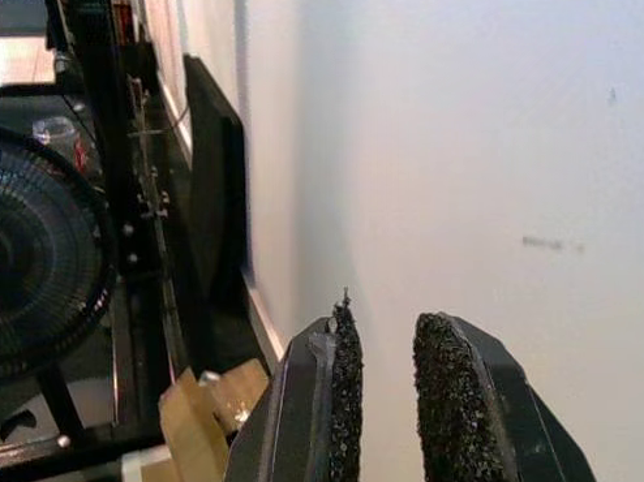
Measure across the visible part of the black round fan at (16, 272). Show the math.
Actual span ≈ 31.2 cm
Opposite edges: (16, 134), (16, 377)
Span in the image = 377 − 134 = 243 px
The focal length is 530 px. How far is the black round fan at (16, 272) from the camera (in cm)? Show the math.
Distance = focal length × actual span / span in the image = 530 × 31.2 / 243 = 68.0 cm
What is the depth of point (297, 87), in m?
0.70
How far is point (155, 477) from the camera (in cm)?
78.7
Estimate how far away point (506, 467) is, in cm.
6.7
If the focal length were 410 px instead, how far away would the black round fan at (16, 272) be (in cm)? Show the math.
Distance = focal length × actual span / span in the image = 410 × 31.2 / 243 = 52.6 cm
